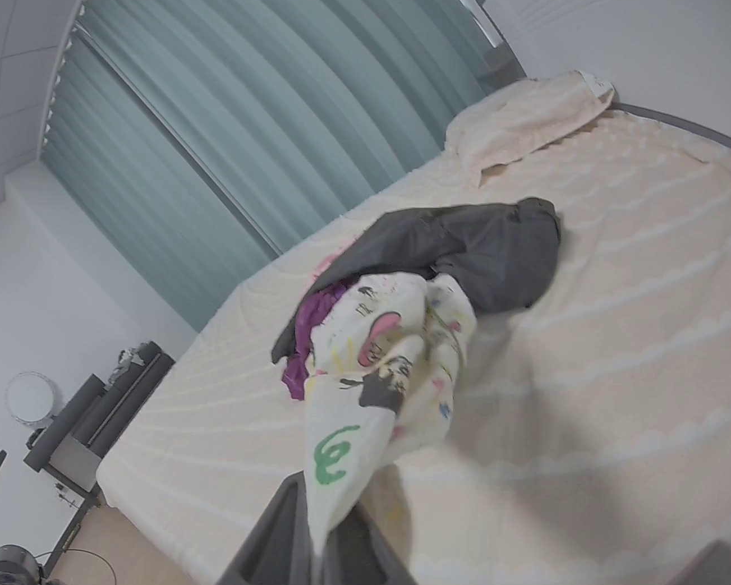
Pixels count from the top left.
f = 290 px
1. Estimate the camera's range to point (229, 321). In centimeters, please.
118.7
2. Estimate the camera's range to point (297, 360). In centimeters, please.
45.2
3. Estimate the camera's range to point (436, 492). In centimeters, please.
21.5
